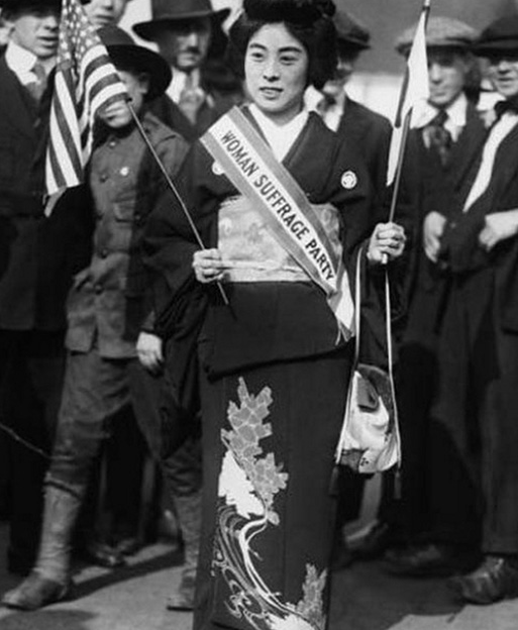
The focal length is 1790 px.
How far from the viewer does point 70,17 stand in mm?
6007

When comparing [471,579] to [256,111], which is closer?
[256,111]

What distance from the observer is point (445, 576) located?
7166 mm

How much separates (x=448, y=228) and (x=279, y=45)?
168 centimetres

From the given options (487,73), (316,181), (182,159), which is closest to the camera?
(316,181)

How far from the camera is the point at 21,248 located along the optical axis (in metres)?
6.71

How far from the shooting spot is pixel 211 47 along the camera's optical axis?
8461 millimetres

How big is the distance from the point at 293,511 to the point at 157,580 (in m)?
1.57

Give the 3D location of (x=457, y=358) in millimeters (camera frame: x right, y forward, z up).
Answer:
(787, 7059, -174)

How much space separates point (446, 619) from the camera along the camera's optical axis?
6463 millimetres

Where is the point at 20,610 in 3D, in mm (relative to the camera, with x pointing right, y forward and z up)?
(-843, 6311, -1044)

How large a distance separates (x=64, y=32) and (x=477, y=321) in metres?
2.01

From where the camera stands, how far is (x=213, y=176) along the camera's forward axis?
5.58 metres

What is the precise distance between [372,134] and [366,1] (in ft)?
12.3

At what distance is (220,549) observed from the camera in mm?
5585

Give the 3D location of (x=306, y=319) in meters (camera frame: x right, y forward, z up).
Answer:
(0.15, 5.52, -0.01)

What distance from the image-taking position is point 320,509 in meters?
5.56

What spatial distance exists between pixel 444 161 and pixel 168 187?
183cm

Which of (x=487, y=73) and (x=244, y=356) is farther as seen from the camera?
(x=487, y=73)

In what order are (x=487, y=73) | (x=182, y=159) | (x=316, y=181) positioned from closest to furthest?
(x=316, y=181), (x=182, y=159), (x=487, y=73)

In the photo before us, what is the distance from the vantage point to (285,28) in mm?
5554

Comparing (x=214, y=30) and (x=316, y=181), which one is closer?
(x=316, y=181)

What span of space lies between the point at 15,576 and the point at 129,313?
115 centimetres
